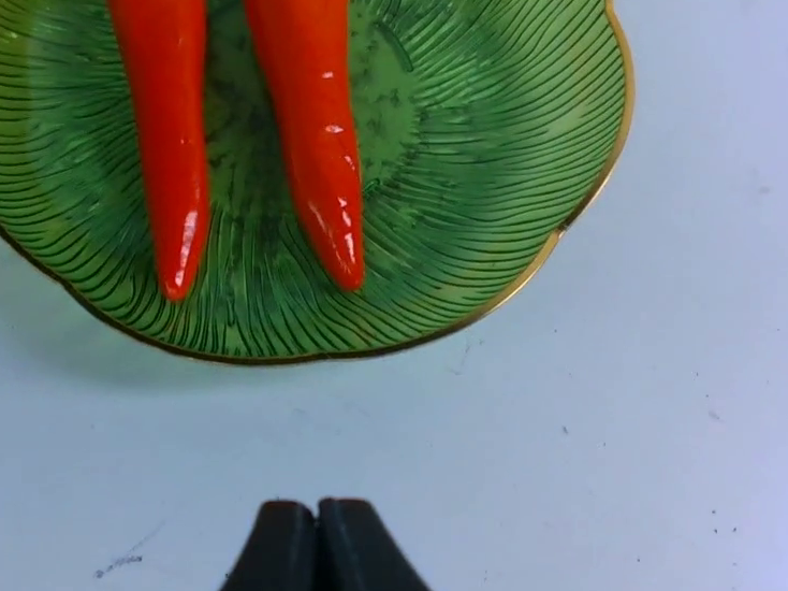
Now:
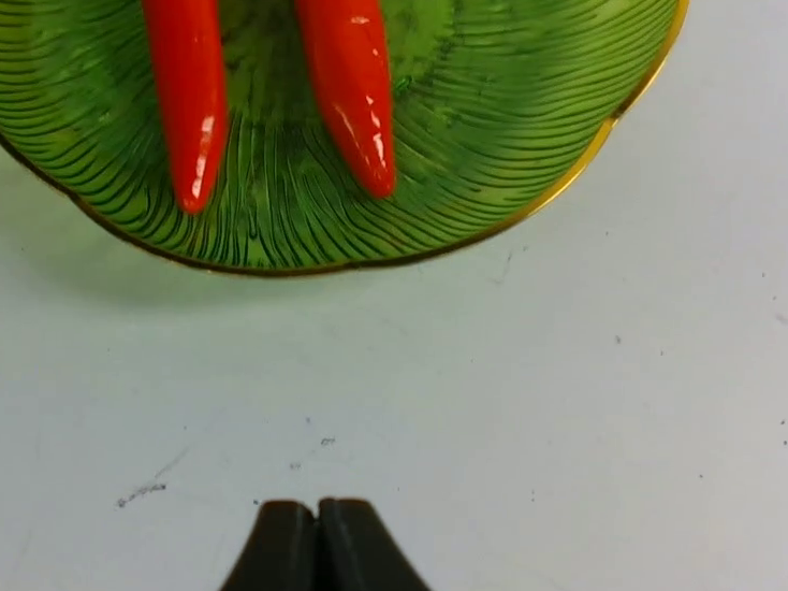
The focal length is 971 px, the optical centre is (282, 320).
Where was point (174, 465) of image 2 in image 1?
[149, 539]
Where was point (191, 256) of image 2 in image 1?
[173, 342]
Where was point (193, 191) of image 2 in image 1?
[176, 281]
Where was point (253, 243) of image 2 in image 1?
[231, 331]
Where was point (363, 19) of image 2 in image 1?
[336, 128]
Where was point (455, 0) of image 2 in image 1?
[421, 110]
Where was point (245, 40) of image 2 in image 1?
[227, 139]
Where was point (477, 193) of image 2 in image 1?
[439, 291]
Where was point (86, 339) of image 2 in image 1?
[69, 415]
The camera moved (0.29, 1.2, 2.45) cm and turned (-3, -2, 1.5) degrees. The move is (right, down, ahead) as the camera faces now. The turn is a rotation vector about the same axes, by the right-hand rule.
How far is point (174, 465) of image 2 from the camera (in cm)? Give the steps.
Same point in image 1: (149, 539)
Lens distortion: small
Corrected for the turn = (149, 539) rotated by (3, 2, -1.5) degrees = (190, 488)
Disparity in y = 488 − 465 = 23 px
Pixels from centre = 488 − 320 = 168 px
Depth = (focal length × move down − pixels from centre × move ahead) / disparity = (971 × 1.2 − 168 × 2.45) / 23 = (1165.2 − 411.6) / 23 = 753.6 / 23 = 32.8 cm
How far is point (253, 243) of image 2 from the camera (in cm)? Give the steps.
Same point in image 1: (231, 331)
Lens distortion: small
Corrected for the turn = (231, 331) rotated by (3, 2, -1.5) degrees = (265, 281)
Disparity in y = 281 − 243 = 38 px
Pixels from centre = 281 − 320 = -39 px
Depth = (focal length × move down − pixels from centre × move ahead) / disparity = (971 × 1.2 − (-39) × 2.45) / 38 = (1165.2 − (-95.55)) / 38 = 1260.75 / 38 = 33.2 cm
